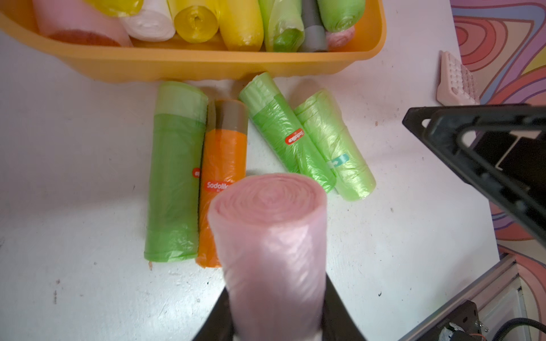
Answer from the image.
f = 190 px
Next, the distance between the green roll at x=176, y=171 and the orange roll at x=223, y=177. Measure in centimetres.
That's roughly 4.0 centimetres.
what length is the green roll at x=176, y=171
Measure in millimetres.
It measures roughly 146 millimetres.
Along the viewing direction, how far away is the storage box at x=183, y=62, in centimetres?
The camera is 14.8 centimetres from the storage box at x=183, y=62.
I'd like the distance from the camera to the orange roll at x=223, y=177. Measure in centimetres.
Its depth is about 17.6 centimetres.
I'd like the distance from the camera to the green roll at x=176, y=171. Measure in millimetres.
It's 167 millimetres away.
